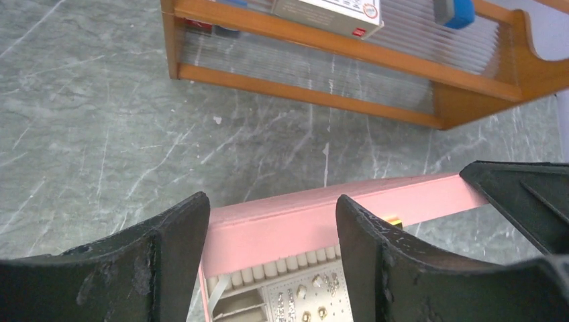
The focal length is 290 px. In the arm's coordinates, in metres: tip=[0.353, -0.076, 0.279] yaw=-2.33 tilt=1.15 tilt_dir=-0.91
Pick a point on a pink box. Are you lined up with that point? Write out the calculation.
Pink box: at (269, 229)
Where the gripper would land, going straight down: (215, 218)
Error right in the picture ≈ 0.005 m
Error up in the picture ≈ -0.017 m
Picture right, in the arm's axes = (cos(yaw), sin(yaw)) = (cos(-2.33), sin(-2.33)) = (-0.688, -0.725)
Picture up, in the arm's axes = (-sin(yaw), cos(yaw)) = (0.725, -0.688)
Move = error right * picture right + error up * picture up = 0.005 * (-0.688, -0.725) + (-0.017) * (0.725, -0.688) = (-0.016, 0.008) m
Goal = tip + move = (0.353, -0.076) + (-0.016, 0.008) = (0.337, -0.068) m
Length of the move = sqrt((-0.016)^2 + 0.008^2) = 0.018 m
Lined up (within 0.02 m)? 0.018 < 0.02, so yes
